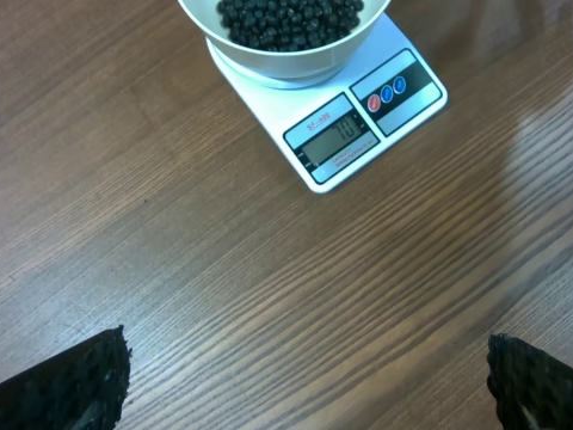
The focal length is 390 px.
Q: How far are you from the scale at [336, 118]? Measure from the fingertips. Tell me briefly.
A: 26.6 cm.
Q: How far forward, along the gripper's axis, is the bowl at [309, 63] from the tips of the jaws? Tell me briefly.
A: 22.3 cm ahead.
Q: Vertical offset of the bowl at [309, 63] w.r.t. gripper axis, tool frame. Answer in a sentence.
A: Shift 4.8 cm up to line up.
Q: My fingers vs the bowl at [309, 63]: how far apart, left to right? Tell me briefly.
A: From here, 0.6 cm to the left.
